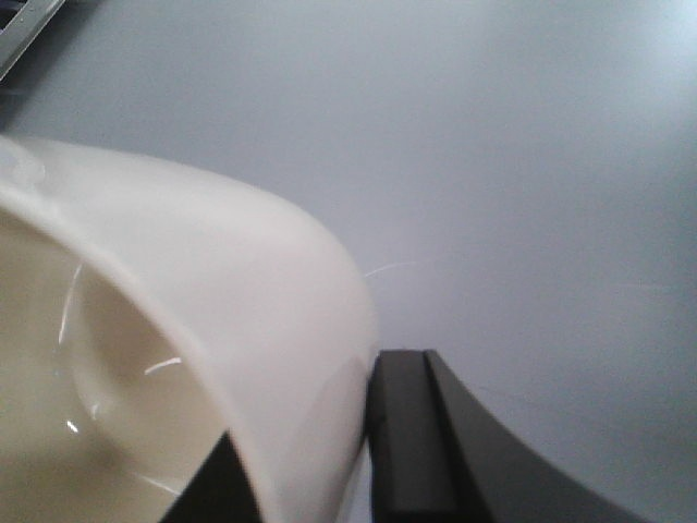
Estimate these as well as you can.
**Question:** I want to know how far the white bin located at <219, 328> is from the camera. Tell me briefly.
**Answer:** Roughly 7.9 cm.

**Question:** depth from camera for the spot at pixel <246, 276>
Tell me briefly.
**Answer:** Approximately 9.2 cm.

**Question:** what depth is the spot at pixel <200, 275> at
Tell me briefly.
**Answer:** 8.5 cm, roughly.

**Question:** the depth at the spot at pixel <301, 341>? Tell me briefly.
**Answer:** Estimated at 9.3 cm.

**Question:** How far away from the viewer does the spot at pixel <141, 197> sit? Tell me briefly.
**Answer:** I'd estimate 10.0 cm.

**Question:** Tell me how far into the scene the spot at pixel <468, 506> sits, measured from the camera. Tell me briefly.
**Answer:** I'd estimate 7.2 cm.

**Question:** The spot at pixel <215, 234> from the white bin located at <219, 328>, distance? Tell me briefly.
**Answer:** Estimated: 2.5 cm.

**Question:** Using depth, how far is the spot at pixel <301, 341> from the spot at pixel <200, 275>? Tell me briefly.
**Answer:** Close to 2.1 cm.

